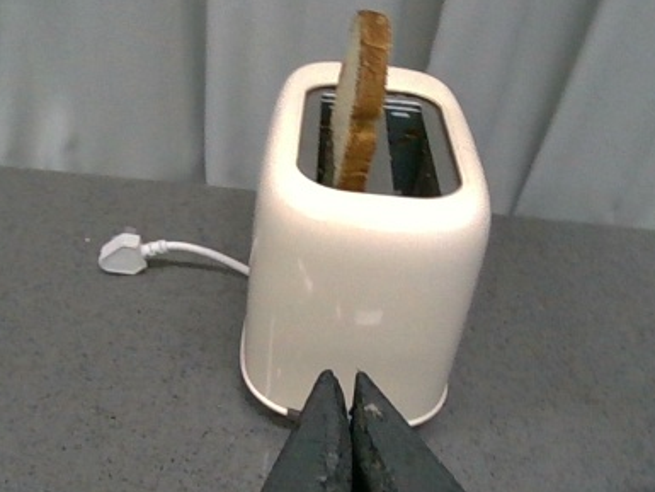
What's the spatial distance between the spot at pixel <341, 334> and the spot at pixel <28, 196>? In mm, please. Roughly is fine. Roughly 396 millimetres.
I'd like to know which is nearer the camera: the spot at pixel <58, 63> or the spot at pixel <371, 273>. The spot at pixel <371, 273>.
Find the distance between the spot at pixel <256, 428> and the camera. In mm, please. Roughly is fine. Roughly 428 millimetres.
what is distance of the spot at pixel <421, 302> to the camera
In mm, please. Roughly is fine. Roughly 370 millimetres.
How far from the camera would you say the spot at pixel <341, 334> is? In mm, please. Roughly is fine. Roughly 380 millimetres.
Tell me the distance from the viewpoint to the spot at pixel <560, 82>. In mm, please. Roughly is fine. Roughly 621 millimetres.
